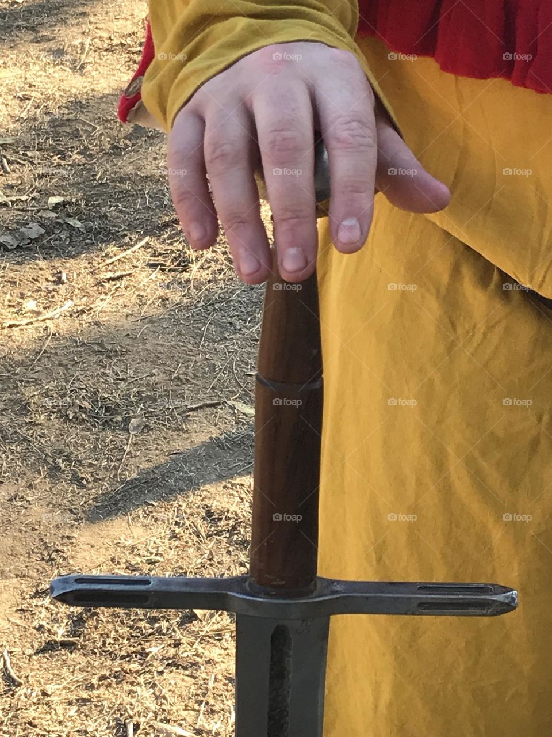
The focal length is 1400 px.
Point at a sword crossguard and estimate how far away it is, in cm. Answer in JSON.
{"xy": [279, 604], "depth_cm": 65.9}
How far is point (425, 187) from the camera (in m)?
0.622
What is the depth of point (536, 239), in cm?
72.3
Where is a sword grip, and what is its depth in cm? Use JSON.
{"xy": [287, 437], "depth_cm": 66.6}
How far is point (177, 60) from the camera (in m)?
0.671
